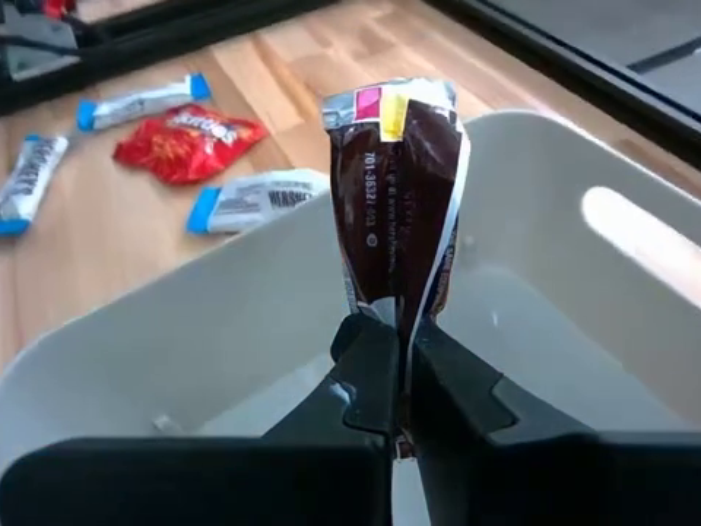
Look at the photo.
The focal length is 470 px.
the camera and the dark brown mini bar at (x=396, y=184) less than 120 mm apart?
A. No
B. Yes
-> B. Yes
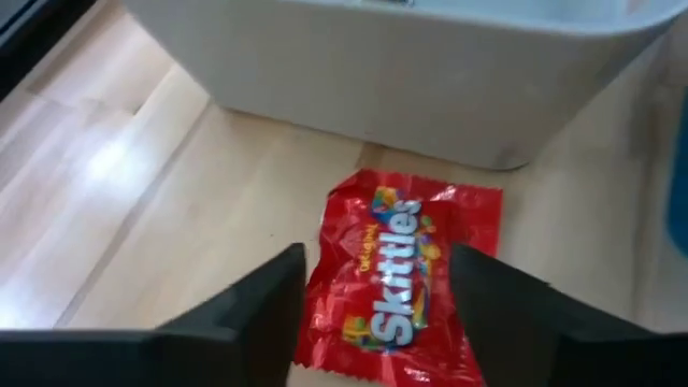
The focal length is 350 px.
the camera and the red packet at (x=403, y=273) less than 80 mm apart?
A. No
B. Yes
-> A. No
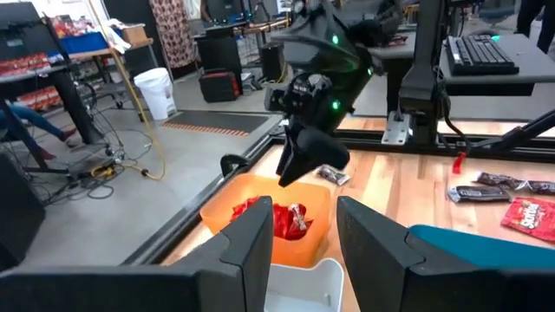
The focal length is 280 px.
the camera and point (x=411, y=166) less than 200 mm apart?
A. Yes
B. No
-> B. No
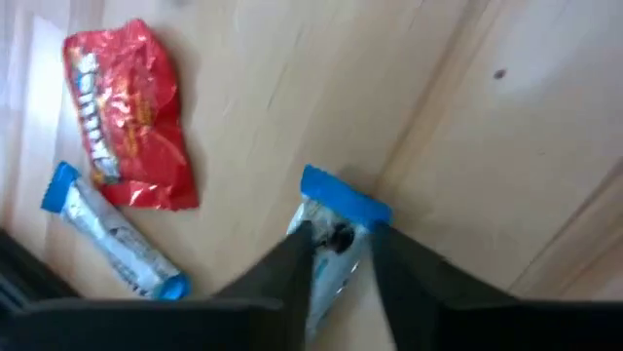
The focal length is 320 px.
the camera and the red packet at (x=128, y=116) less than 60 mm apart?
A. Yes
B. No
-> B. No
